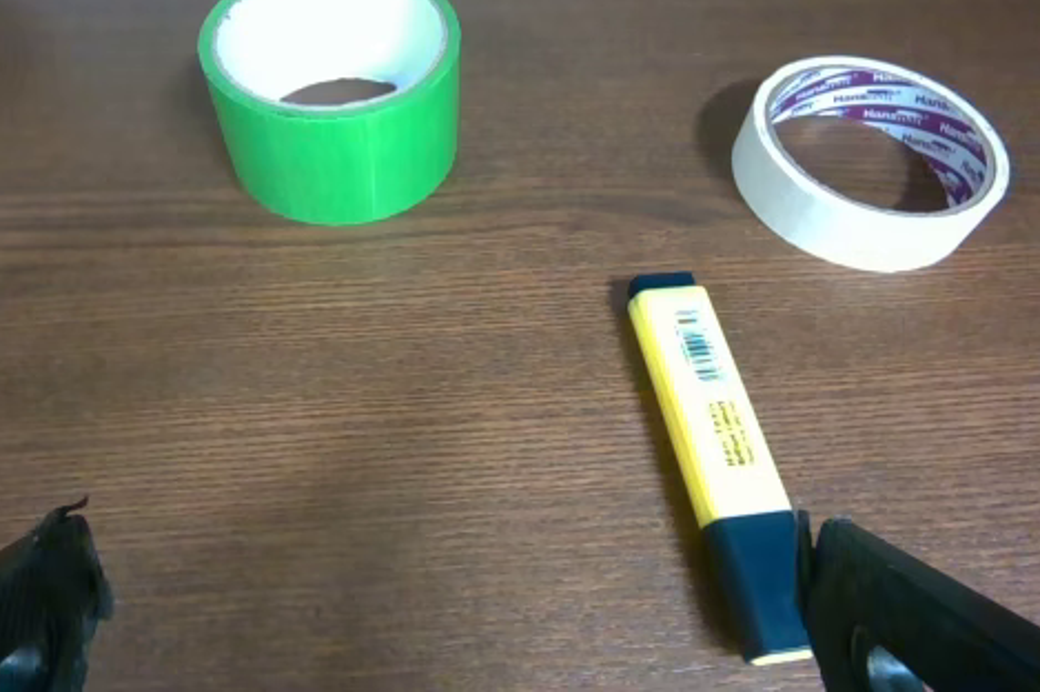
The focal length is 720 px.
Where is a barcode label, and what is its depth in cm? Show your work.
Position in the image: (699, 351)
Opposite edges: (683, 312), (710, 380)
Size in pixels = sqrt((710 - 683)^2 + (380 - 312)^2) = 73 px
Physical size: about 2.3 cm
Depth = focal length * physical size / size in pixels = 720 * 2.3 / 73 = 22.7 cm
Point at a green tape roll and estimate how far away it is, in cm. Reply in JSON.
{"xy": [324, 23], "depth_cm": 28.1}
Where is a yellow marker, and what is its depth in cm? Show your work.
Position in the image: (715, 433)
Opposite edges: (686, 480), (768, 451)
Size in pixels = sqrt((768 - 686)^2 + (480 - 451)^2) = 87 px
Physical size: about 2.4 cm
Depth = focal length * physical size / size in pixels = 720 * 2.4 / 87 = 19.9 cm
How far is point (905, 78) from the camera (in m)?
0.28
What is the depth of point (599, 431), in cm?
21.7
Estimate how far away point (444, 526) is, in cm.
20.0
